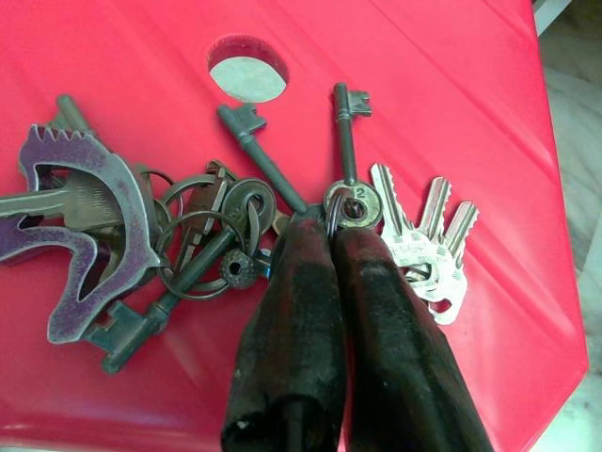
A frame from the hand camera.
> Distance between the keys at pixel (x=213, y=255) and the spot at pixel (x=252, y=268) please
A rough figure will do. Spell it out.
Twelve millimetres
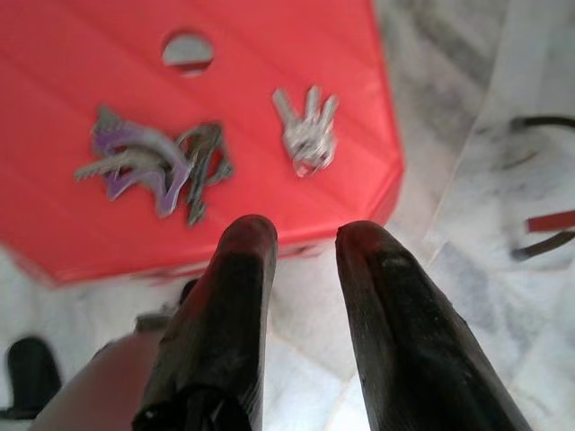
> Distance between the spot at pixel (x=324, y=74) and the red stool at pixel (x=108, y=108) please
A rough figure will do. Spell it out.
One hundred forty-four millimetres
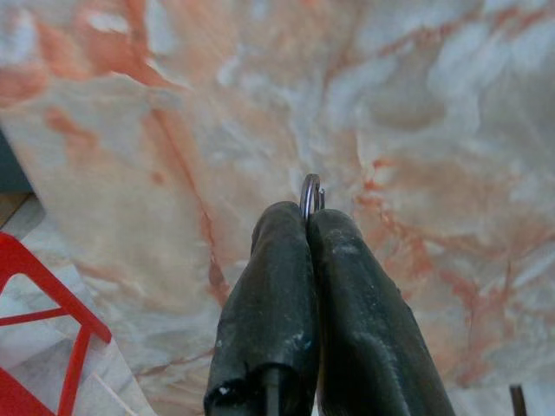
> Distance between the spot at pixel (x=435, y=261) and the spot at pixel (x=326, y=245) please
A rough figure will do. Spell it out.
Three hundred seventy-two millimetres
